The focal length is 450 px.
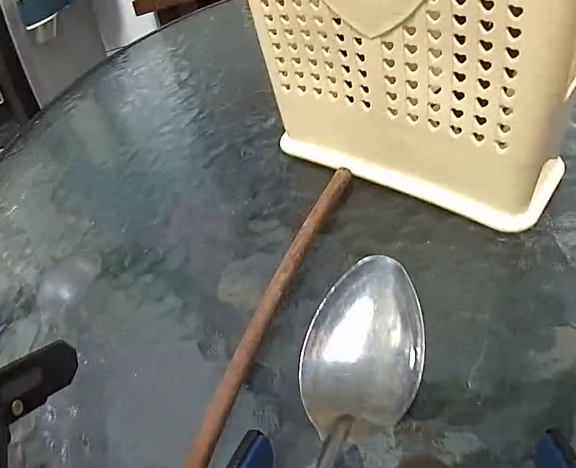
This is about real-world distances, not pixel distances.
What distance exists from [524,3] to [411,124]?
7.1 cm

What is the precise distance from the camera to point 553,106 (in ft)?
0.410

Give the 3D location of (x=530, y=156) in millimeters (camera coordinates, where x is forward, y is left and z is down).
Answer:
(139, -83, -31)

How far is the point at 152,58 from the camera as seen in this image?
431 millimetres

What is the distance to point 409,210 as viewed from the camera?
0.604 feet

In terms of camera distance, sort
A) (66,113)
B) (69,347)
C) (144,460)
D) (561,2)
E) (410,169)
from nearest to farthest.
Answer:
(561,2) < (144,460) < (69,347) < (410,169) < (66,113)

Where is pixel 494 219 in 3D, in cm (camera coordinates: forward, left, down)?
(16.4, -8.1, -0.7)

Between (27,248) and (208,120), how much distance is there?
14.0cm

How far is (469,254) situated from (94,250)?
0.182 metres

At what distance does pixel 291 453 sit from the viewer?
0.123 metres

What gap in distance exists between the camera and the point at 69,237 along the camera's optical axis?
9.32 inches

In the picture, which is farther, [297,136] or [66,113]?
[66,113]

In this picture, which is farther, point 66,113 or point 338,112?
point 66,113

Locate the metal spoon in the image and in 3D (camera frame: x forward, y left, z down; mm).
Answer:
[363, 342], at (121, -21, 30)

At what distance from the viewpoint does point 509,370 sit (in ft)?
0.405

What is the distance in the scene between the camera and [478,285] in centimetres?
15.0

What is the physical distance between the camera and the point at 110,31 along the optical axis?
3.063ft

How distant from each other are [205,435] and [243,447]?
0.035 meters
